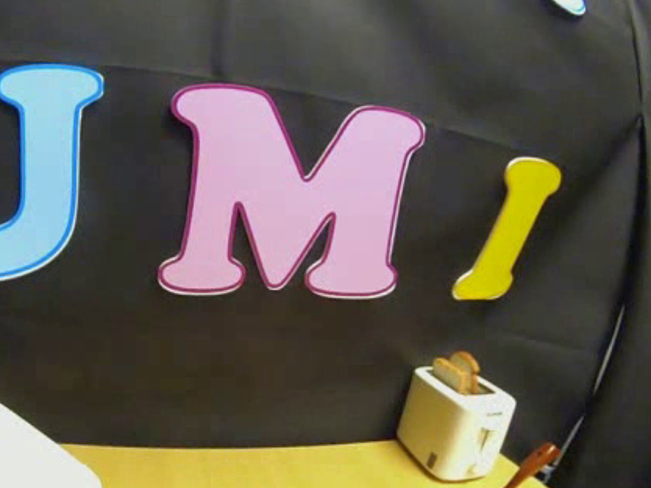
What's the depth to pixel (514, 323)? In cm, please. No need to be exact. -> About 86 cm
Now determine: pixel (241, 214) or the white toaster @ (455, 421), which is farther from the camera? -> The white toaster @ (455, 421)
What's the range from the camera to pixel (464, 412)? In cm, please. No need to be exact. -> About 75 cm
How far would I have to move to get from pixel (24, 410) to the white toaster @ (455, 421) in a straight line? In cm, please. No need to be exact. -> About 68 cm
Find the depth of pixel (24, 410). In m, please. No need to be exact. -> About 0.60 m
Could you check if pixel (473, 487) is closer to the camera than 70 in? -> Yes
